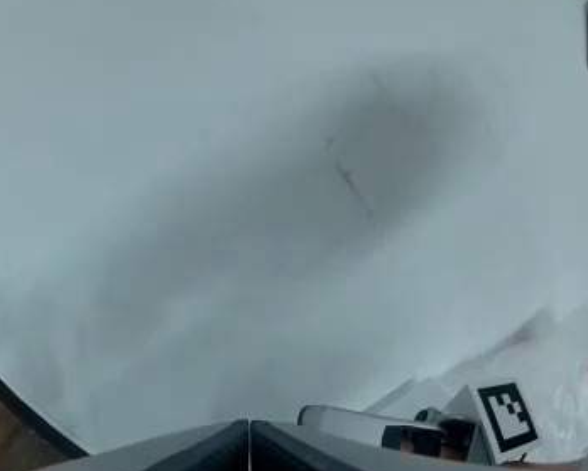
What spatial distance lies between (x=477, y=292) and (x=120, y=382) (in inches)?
28.81

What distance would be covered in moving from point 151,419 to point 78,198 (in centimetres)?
44.2

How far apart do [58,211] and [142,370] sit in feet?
1.03

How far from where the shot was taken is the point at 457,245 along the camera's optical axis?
0.45m

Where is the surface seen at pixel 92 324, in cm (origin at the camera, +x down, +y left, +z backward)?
(14.0, 34.5, -33.2)

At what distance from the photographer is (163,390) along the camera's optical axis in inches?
14.61

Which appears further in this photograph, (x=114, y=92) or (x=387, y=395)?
(x=387, y=395)

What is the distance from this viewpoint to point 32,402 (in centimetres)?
29.8

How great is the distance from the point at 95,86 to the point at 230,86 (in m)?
0.20

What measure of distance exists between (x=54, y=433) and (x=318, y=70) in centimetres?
90.7

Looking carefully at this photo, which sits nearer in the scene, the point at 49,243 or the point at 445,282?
the point at 49,243

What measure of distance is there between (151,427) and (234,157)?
0.54 meters

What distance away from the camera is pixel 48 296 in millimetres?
307

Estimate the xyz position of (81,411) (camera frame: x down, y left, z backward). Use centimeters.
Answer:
(35.5, 44.3, -33.4)

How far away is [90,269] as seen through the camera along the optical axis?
0.32 meters

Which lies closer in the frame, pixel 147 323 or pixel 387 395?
pixel 147 323

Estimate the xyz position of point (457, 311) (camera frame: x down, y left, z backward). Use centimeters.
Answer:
(13.4, -33.1, -47.1)

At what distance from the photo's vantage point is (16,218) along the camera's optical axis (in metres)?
0.28

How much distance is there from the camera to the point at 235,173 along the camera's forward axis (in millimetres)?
356

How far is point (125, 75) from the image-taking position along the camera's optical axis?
0.989 feet

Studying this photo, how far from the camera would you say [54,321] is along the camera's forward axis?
31.4 cm
